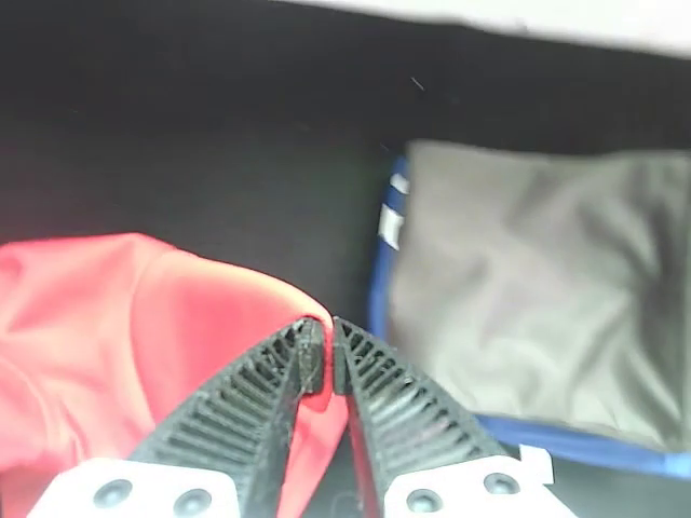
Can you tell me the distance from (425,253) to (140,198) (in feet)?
0.60

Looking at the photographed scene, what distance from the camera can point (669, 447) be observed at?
0.23 meters

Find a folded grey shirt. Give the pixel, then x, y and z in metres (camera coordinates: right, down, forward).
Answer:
(541, 280), at (0.102, 0.011, 0.268)

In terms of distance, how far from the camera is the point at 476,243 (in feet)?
0.90

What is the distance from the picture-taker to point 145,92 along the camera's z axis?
0.33 meters

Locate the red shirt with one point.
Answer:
(129, 323)

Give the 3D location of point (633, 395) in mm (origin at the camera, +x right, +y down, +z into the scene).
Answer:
(136, 67, 239)

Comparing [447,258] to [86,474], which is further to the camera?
[447,258]

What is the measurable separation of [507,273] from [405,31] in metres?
0.20

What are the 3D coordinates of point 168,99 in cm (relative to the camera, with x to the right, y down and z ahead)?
(-12.5, -10.7, 32.8)

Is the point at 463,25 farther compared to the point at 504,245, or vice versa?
the point at 463,25

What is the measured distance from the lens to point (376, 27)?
35.5 cm

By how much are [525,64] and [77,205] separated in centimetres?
32.2

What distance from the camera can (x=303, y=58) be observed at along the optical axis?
34.4 centimetres

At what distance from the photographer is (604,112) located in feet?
1.16

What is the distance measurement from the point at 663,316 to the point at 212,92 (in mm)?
306

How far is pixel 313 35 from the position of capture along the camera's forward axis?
0.35 meters

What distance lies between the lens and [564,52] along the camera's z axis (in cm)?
36.3

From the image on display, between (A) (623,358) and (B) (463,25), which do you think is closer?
(A) (623,358)
